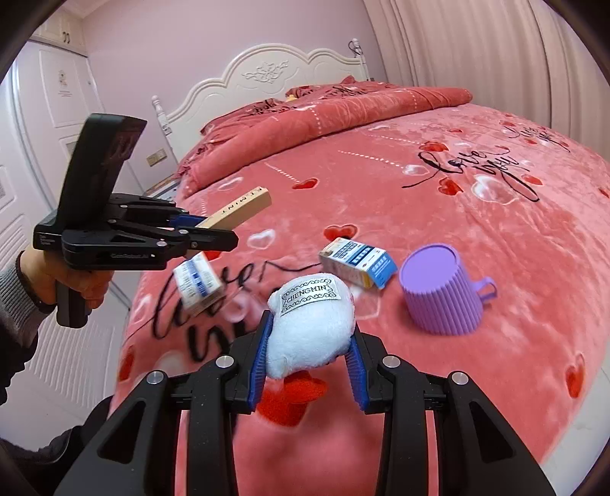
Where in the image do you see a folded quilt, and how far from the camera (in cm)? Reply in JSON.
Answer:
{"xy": [343, 111], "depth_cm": 77.9}

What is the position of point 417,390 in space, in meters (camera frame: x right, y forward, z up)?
(0.037, 0.061, -0.042)

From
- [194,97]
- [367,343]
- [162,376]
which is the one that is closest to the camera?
[162,376]

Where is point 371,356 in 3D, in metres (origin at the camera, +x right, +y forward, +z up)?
(0.026, 0.084, -0.038)

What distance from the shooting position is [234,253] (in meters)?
0.363

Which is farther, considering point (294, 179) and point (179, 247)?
point (294, 179)

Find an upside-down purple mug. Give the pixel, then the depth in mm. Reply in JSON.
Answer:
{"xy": [444, 292], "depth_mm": 148}

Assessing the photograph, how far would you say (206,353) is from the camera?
9.02 inches

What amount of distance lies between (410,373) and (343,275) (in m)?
0.184

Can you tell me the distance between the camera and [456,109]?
840 mm

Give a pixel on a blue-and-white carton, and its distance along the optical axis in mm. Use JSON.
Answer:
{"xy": [358, 261], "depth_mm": 231}

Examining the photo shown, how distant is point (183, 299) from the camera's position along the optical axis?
0.927 feet

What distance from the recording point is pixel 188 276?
31.7 cm

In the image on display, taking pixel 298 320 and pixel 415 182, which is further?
pixel 415 182

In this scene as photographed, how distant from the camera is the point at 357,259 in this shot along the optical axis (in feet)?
0.772

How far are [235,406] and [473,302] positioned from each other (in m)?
0.189

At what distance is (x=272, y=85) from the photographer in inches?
61.31

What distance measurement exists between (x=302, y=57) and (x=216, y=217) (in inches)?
83.42

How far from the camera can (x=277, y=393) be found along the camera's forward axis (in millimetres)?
179

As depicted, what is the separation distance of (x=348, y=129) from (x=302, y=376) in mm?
966
